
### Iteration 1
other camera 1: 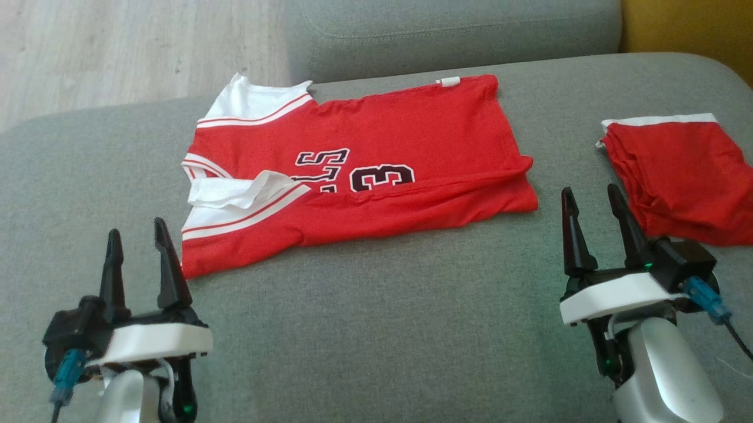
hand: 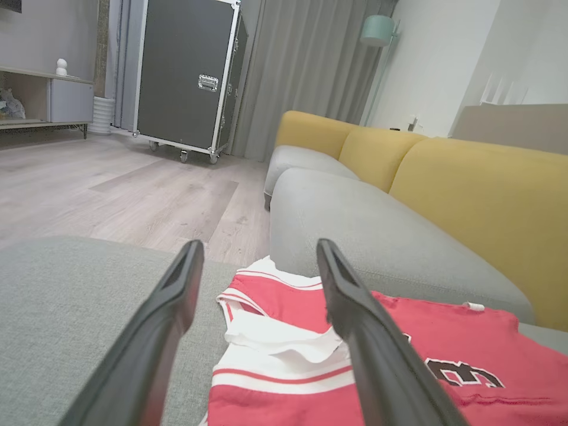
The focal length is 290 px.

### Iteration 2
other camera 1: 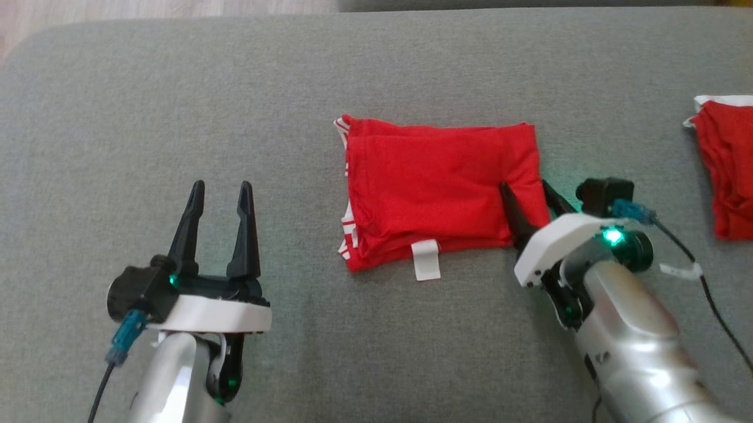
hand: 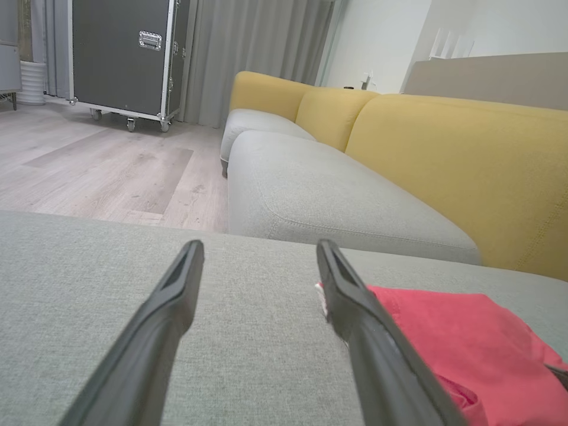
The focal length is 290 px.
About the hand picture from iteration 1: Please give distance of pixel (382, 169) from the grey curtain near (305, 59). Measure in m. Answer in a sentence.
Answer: I get 2.18 m.
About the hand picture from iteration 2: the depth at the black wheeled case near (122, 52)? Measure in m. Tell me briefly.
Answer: Maybe 2.06 m.
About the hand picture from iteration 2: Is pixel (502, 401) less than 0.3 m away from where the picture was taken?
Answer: yes
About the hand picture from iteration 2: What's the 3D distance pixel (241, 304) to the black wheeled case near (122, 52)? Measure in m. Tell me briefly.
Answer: Estimated: 2.50 m.
